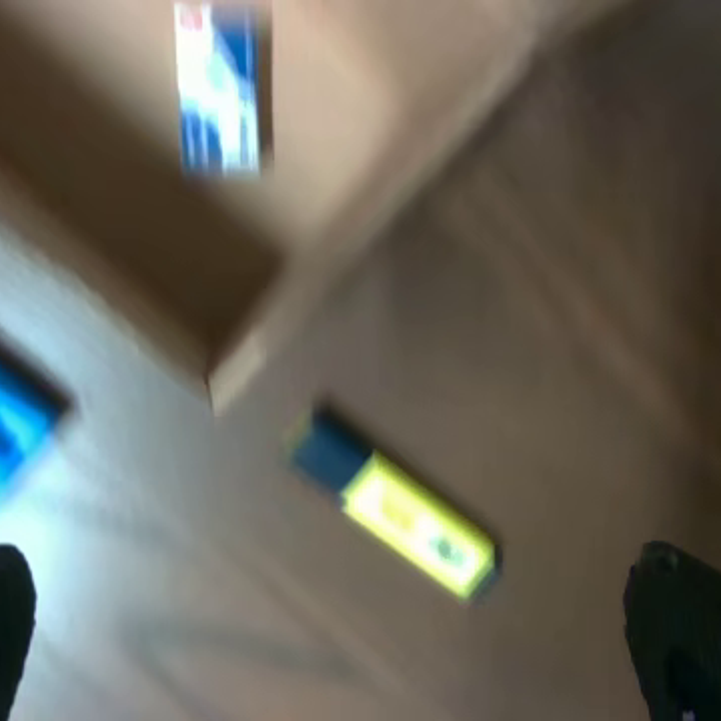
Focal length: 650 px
Tell me how far the end effector's fingertips are from the yellow-and-blue marker. Round it. 21 centimetres
